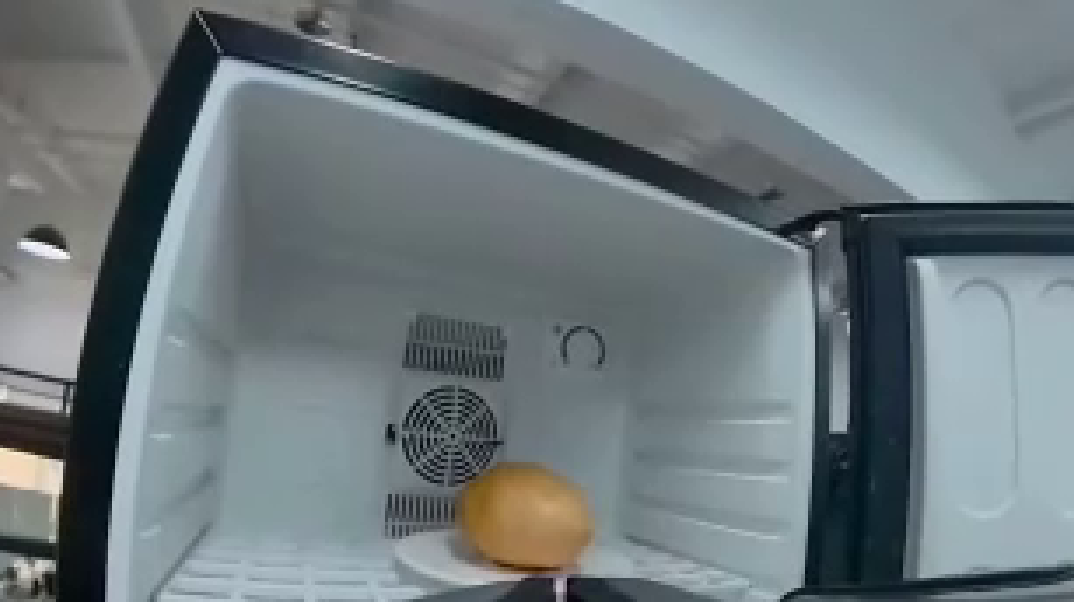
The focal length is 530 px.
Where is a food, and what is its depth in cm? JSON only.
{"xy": [530, 512], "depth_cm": 30.7}
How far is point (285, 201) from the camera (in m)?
0.305
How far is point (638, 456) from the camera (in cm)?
47.4
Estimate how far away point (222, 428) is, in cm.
33.5
